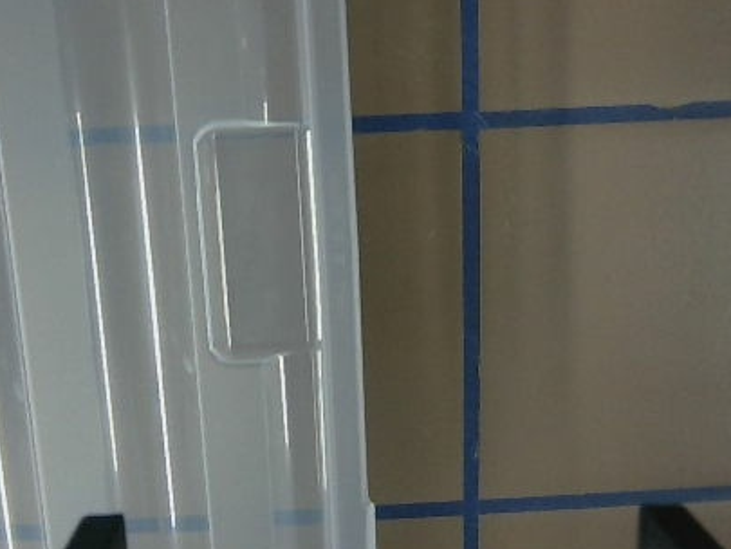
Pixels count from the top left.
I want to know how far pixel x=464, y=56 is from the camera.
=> 46.2 centimeters
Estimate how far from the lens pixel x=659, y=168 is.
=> 48.8 centimeters
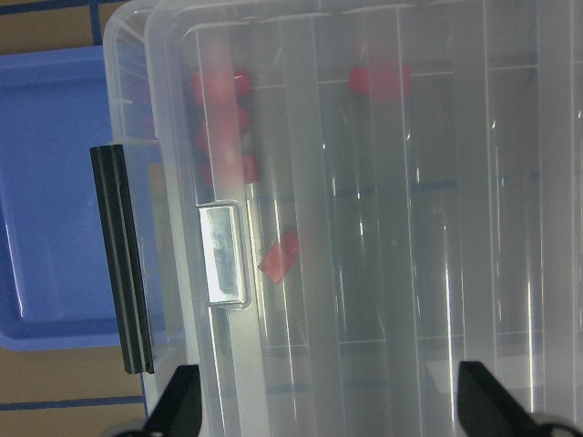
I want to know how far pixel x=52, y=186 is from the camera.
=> 49.2 centimeters
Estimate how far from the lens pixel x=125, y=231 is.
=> 30.7 centimeters
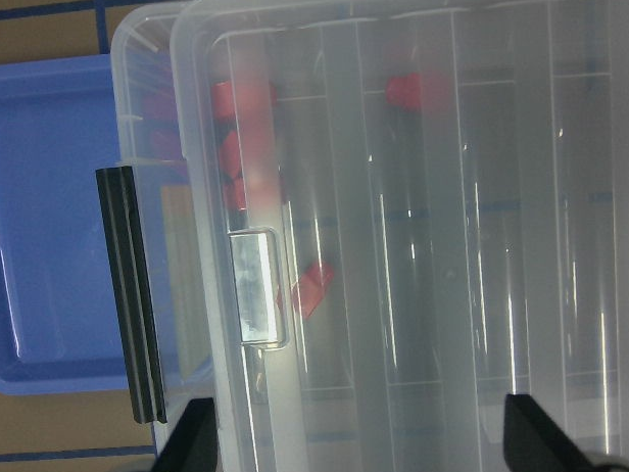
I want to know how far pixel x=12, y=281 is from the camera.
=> 50.9 centimeters
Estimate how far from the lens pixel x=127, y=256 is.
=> 31.2 centimeters
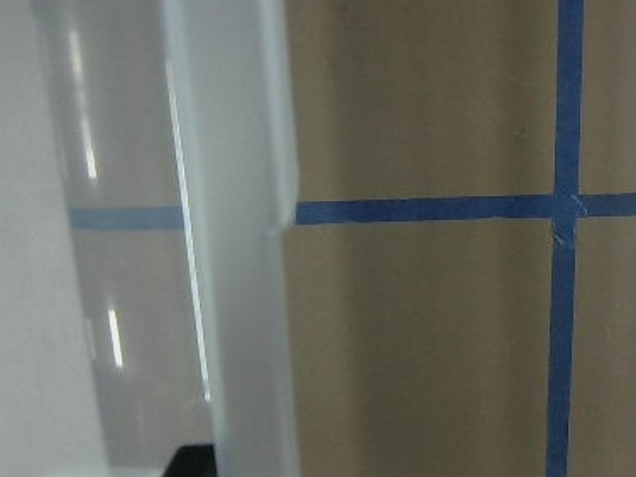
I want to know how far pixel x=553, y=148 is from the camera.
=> 30.7 centimeters
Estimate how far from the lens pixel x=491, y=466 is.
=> 36.3 centimeters
